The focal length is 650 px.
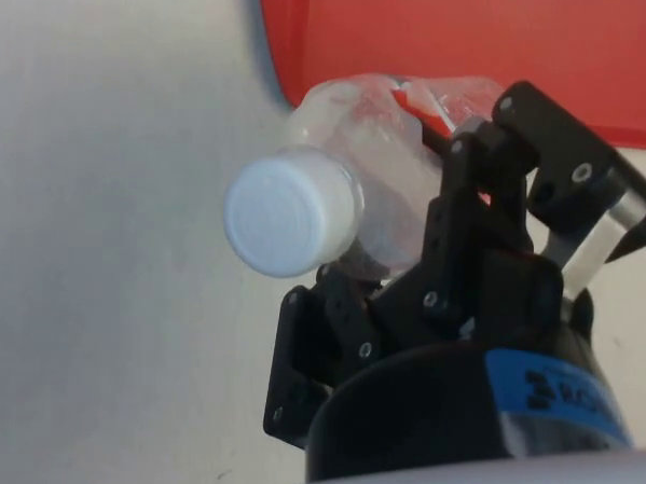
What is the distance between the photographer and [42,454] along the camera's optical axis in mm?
520

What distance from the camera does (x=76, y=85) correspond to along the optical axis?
397 mm

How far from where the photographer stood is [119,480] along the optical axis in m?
0.54

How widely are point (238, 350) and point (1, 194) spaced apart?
194 mm

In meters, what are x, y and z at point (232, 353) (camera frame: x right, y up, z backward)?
(-0.069, -0.084, -0.496)

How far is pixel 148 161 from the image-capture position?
422mm

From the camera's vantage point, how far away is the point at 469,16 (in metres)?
0.40

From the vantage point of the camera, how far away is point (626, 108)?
436 mm

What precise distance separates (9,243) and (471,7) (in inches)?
12.98

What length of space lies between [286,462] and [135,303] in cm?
19.5

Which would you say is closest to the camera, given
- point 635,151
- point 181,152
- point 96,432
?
point 181,152

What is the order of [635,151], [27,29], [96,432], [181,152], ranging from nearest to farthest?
[27,29], [181,152], [635,151], [96,432]

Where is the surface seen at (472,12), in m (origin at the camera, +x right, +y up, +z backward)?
(0.090, 0.138, -0.401)

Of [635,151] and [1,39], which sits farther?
[635,151]

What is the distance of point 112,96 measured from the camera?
1.318 ft

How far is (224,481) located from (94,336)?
6.89 inches

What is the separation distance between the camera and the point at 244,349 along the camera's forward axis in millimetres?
496

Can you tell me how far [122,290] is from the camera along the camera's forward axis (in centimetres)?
46.2

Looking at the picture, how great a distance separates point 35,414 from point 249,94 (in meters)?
0.30

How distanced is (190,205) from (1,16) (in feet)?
0.49

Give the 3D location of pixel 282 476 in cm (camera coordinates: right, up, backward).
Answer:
(-3.5, -20.1, -55.8)

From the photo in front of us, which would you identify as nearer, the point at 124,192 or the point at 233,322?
the point at 124,192

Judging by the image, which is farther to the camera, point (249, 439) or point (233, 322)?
point (249, 439)
